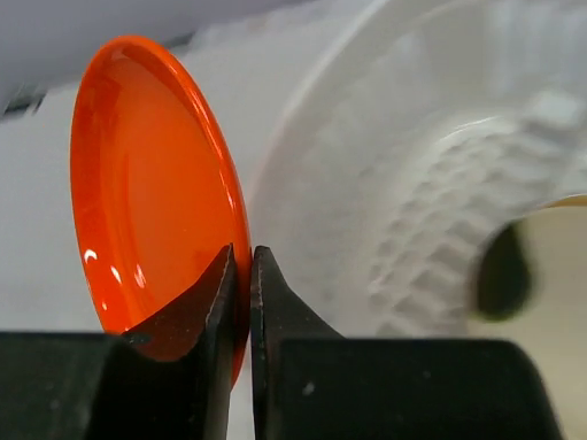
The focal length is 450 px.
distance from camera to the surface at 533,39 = 30.9 centimetres
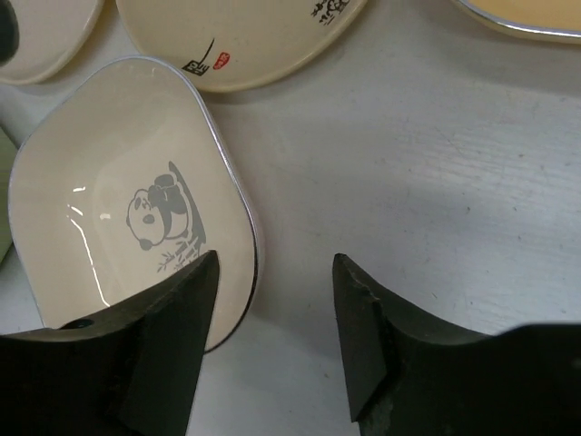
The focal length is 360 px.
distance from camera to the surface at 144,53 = 18.2 centimetres
